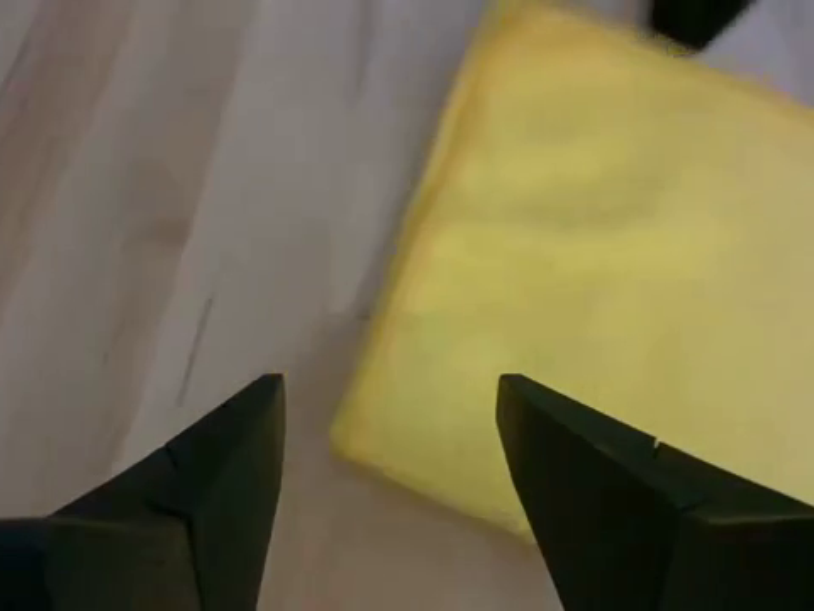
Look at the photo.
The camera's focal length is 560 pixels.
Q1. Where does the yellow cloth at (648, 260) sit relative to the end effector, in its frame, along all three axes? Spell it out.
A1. nine centimetres to the right / zero centimetres up / nine centimetres forward

